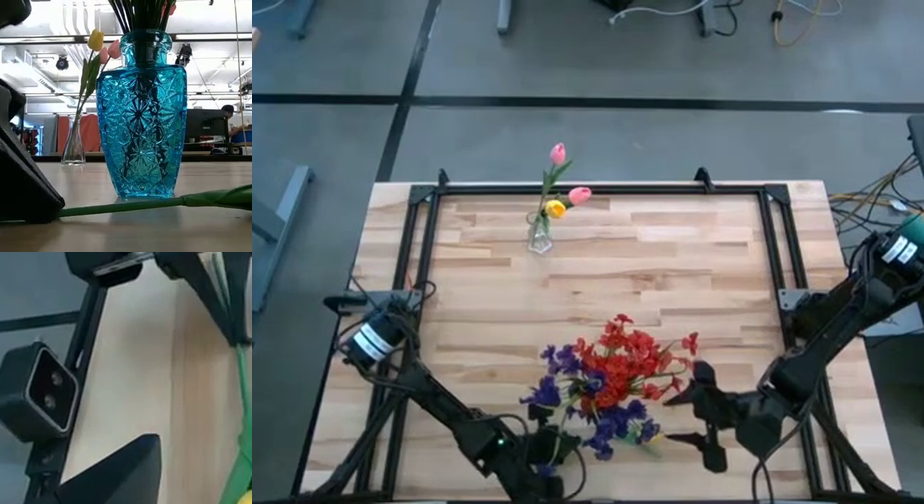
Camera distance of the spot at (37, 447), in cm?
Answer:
30.8
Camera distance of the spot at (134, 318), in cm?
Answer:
36.5
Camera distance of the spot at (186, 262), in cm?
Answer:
29.4
